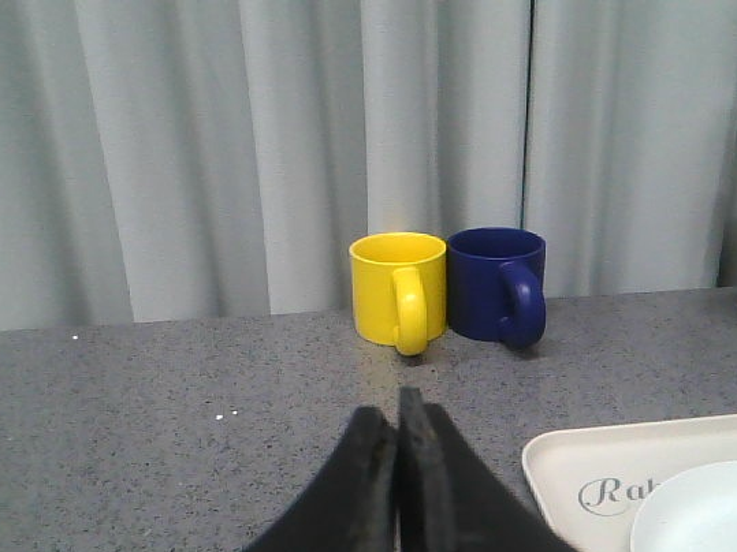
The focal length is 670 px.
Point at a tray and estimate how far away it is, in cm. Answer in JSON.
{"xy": [592, 477], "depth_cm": 42.4}
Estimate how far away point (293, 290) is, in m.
0.673
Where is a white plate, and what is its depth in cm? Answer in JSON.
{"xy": [732, 539], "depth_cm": 37.3}
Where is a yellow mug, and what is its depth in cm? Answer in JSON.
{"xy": [398, 267], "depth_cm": 56.9}
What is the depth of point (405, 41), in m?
0.586
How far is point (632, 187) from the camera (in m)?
0.655
